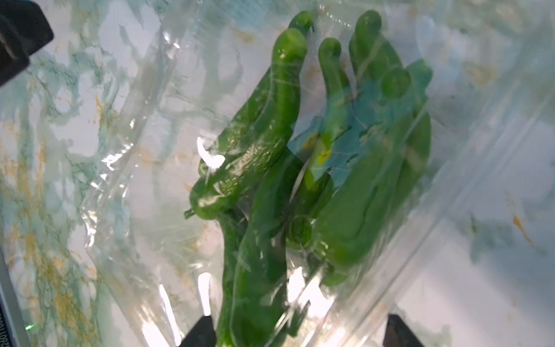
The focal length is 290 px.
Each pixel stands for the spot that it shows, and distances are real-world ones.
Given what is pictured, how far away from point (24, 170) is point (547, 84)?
0.442 m

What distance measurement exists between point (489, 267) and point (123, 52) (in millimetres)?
282

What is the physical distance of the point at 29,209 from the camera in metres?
0.321

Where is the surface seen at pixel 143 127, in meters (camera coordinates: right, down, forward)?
(-0.102, -0.034, 0.228)

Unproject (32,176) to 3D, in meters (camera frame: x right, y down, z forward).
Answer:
(-0.259, 0.002, 0.319)

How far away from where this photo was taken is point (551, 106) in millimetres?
111

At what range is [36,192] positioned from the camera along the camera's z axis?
31.4cm

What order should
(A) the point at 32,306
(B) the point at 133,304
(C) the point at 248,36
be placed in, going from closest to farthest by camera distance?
(C) the point at 248,36
(B) the point at 133,304
(A) the point at 32,306

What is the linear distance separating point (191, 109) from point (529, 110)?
187 millimetres

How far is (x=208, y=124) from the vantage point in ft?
0.642

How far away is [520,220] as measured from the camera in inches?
4.54

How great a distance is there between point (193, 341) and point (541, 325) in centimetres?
13.2

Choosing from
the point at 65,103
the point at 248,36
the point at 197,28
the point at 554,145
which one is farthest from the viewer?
the point at 65,103

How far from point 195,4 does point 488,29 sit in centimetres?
18.0

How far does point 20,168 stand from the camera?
33.4cm

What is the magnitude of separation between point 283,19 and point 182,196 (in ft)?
0.416

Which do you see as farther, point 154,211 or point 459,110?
point 154,211

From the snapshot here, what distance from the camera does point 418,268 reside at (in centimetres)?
13.3

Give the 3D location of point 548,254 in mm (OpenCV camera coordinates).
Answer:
(108, 30, 111)

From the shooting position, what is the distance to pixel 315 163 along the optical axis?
116mm

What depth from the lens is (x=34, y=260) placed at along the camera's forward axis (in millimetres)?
313

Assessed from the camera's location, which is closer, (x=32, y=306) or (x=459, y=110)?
(x=459, y=110)

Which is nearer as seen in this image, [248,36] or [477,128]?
[477,128]
